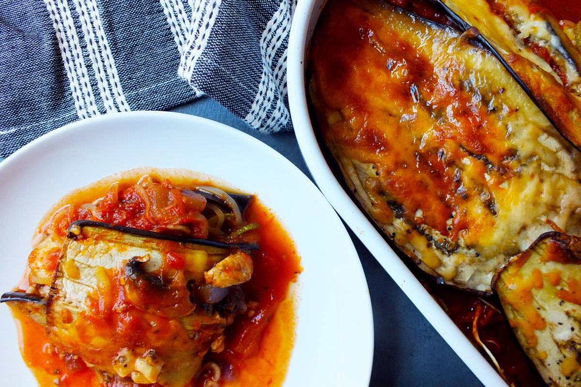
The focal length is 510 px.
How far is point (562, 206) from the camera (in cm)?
24.2
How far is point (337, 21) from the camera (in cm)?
25.8
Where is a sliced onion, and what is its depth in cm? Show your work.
Pixel: (226, 200)
Opposite edges: (203, 186), (241, 215)
Size in pixels = √((241 - 203)² + (215 - 186)²) = 48 px
Real size ≈ 3.1 cm
Distance = focal length × real size / size in pixels = 510 × 3.1 / 48 = 32.9 cm
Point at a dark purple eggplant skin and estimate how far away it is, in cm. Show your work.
Pixel: (157, 235)
Opposite edges: (72, 224), (256, 249)
Size in pixels = √((256 - 72)² + (249 - 224)²) = 186 px
Real size ≈ 10.3 cm
Distance = focal length × real size / size in pixels = 510 × 10.3 / 186 = 28.2 cm
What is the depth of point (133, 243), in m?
0.28
